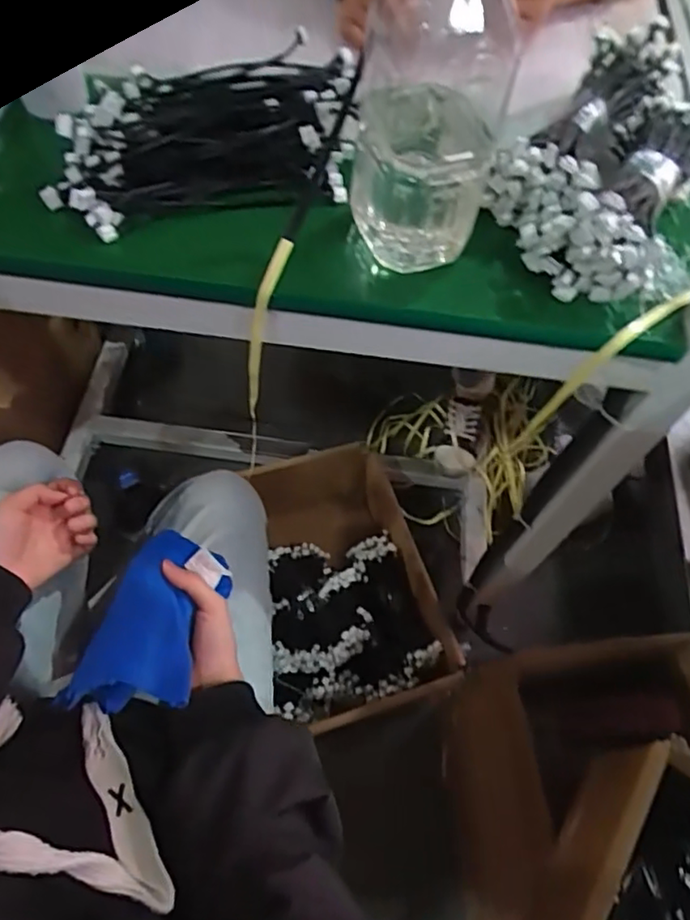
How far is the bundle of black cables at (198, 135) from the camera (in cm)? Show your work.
Opposite edges: (38, 191), (336, 119)
Real size ~ 25.5 cm
Size in the image = sqrt((336 - 38)**2 + (191 - 119)**2) = 307 px
Focal length ~ 630 px
Distance from the camera = focal length * real size / size in the image = 630 * 25.5 / 307 = 52.3 cm
